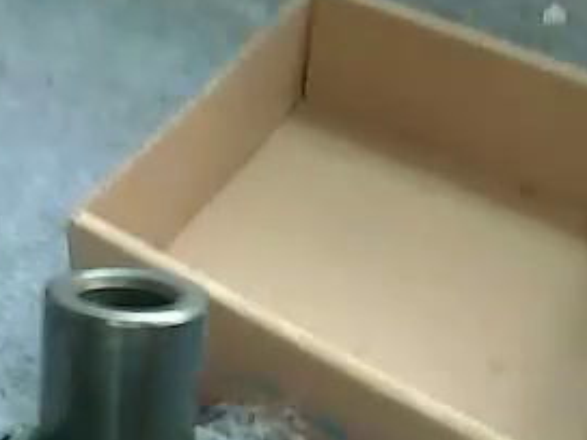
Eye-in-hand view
The surface at (460, 11) is at a depth of 463 millimeters.
The sleeve at (121, 408) appears at a camera distance of 98 millimeters.
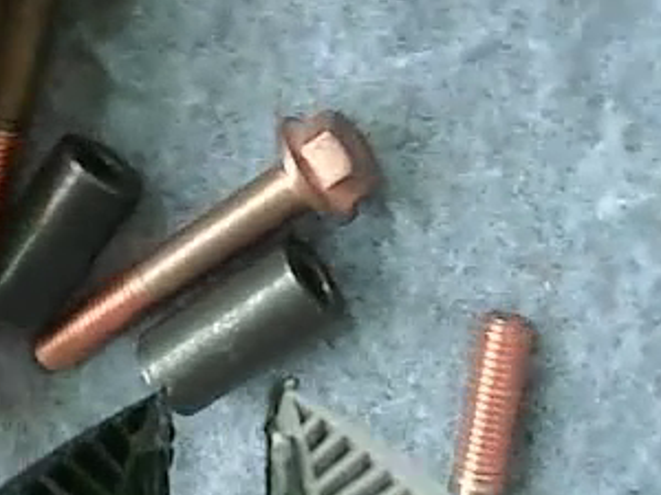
The loose sleeve at (239, 324) is at a depth of 172 millimeters.
The bolt at (210, 240) appears at a camera distance of 175 millimeters.
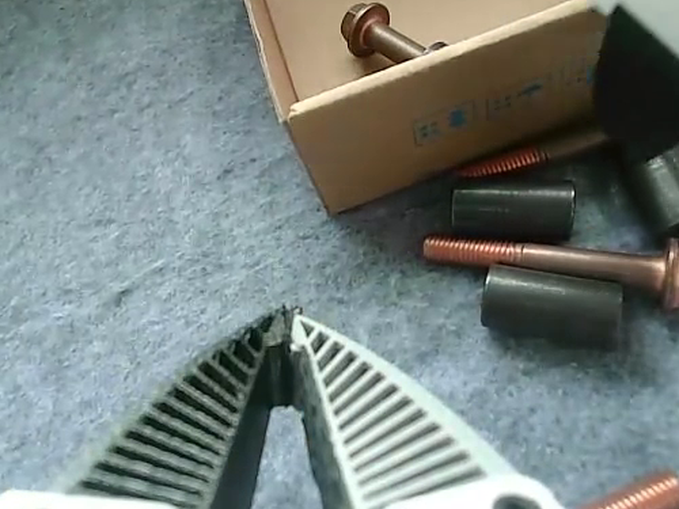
The bolt at (632, 502) is at a depth of 146 millimeters.
The surface at (376, 297) appears at a camera distance of 193 millimeters.
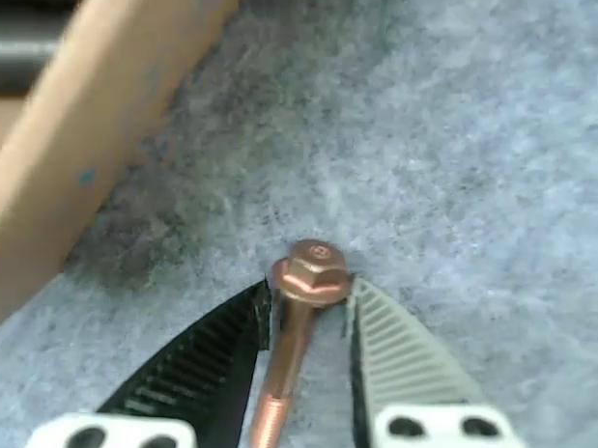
The copper bolt at (293, 332) is at a depth of 121 millimeters.
The surface at (224, 368) appears at a camera distance of 95 millimeters.
